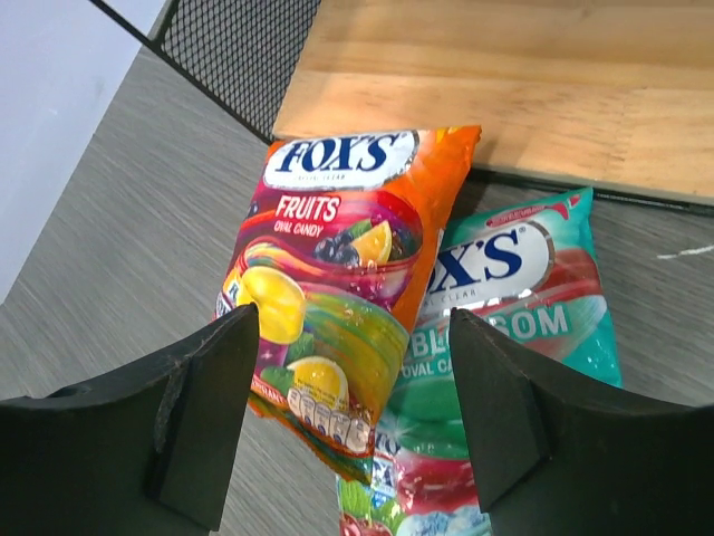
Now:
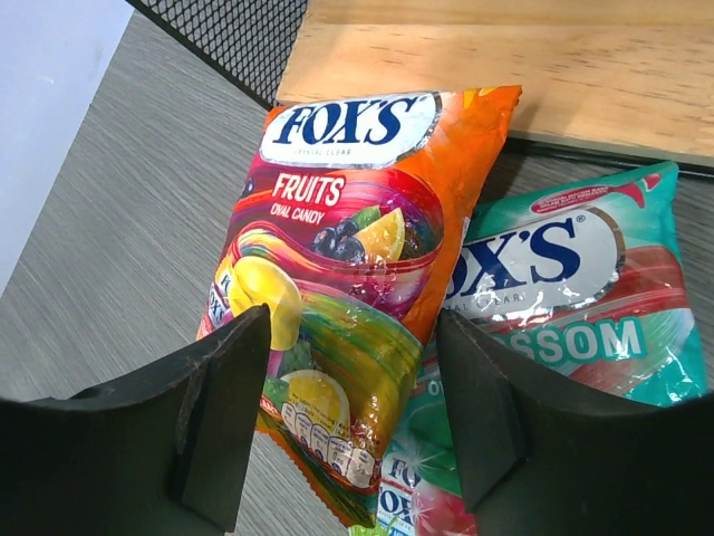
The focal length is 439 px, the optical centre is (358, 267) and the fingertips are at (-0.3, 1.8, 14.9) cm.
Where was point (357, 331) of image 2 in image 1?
[354, 322]
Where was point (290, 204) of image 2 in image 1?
[292, 221]
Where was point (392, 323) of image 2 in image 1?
[382, 314]
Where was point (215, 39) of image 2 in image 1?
[218, 78]
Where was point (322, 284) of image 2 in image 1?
[323, 284]
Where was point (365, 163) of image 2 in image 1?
[357, 186]
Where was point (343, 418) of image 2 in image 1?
[342, 394]
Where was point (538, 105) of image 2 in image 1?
[495, 142]
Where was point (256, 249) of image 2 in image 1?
[262, 260]
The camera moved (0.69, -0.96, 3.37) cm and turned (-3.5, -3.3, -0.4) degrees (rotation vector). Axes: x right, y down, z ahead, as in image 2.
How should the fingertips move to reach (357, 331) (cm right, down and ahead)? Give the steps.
Same point in image 1: (354, 322)
Lens distortion: small
Corrected for the turn = (354, 322) rotated by (3.5, 3.3, 0.4) degrees = (379, 295)
Shift in y = 295 - 331 = -36 px
Pixels from centre = 295 - 267 = 28 px
Depth = (focal length × move down - pixels from centre × move ahead) / shift = (439 × (-0.96) - 28 × 3.37) / (-36) = (-421.44 - 94.36) / (-36) = -515.8 / (-36) = 14.3 cm
Right of the camera = (x - centre x) × depth / focal length = (357 - 358) × 14.3 / 439 = 0.0 cm
Down from the camera = (y - centre y) × depth / focal length = (331 - 267) × 14.3 / 439 = 2.1 cm
From the fingertips = (right, down, depth) - fingertips = (0.0, 2.1, 14.3) - (-0.3, 1.8, 14.9) = (0.3, 0.3, -0.6) cm
If I closed now, would that point be between the fingertips? yes
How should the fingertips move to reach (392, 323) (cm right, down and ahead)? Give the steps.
Same point in image 1: (382, 314)
Lens distortion: small
Corrected for the turn = (382, 314) rotated by (3.5, 3.3, 0.4) degrees = (407, 287)
Shift in y = 287 - 323 = -36 px
Pixels from centre = 287 - 267 = 20 px
Depth = (focal length × move down - pixels from centre × move ahead) / shift = (439 × (-0.96) - 20 × 3.37) / (-36) = (-421.44 - 67.4) / (-36) = -488.84 / (-36) = 13.6 cm
Right of the camera = (x - centre x) × depth / focal length = (392 - 358) × 13.6 / 439 = 1.1 cm
Down from the camera = (y - centre y) × depth / focal length = (323 - 267) × 13.6 / 439 = 1.7 cm
From the fingertips = (right, down, depth) - fingertips = (1.1, 1.7, 13.6) - (-0.3, 1.8, 14.9) = (1.4, -0.1, -1.3) cm
If I closed now, would that point be between the fingertips? maybe
